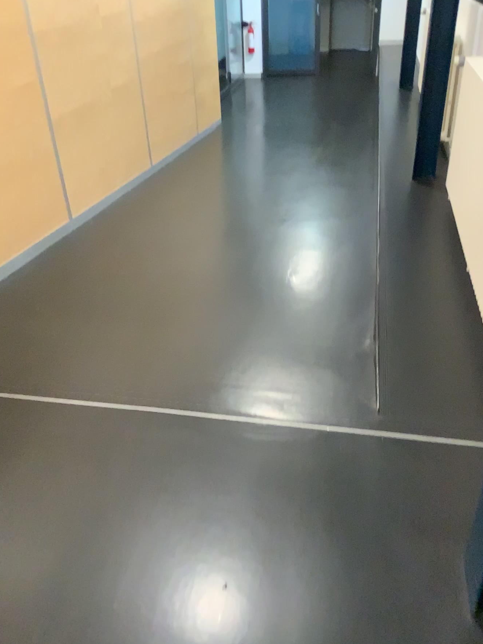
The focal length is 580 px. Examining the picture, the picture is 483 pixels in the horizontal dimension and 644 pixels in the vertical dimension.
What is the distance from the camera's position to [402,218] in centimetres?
357

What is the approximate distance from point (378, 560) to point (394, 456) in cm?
40

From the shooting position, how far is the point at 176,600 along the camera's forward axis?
4.85 ft

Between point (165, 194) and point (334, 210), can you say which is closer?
point (334, 210)

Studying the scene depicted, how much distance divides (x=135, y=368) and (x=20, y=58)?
205 centimetres

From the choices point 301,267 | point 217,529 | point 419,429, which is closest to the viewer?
point 217,529

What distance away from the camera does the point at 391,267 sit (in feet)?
10.00

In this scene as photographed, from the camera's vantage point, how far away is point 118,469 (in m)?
1.88

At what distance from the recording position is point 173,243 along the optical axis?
3.68 meters

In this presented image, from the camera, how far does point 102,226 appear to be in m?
4.04

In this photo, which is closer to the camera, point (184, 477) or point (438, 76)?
point (184, 477)

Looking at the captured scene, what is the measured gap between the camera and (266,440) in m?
1.96

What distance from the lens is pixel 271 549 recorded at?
1598 mm

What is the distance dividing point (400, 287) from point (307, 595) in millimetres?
1728

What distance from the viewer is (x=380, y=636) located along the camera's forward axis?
138 centimetres

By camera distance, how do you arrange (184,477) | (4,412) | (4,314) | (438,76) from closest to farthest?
(184,477) < (4,412) < (4,314) < (438,76)

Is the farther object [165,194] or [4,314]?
[165,194]

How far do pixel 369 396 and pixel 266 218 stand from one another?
2.17m

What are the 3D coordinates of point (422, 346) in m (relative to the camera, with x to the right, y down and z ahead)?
(0.74, 0.10, 2.38)

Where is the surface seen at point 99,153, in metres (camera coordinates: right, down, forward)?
(-1.06, -1.27, 4.35)

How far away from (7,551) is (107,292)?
64.2 inches

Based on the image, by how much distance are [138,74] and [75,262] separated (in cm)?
233

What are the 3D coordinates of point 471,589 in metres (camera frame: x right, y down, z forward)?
(0.57, 0.66, 1.43)
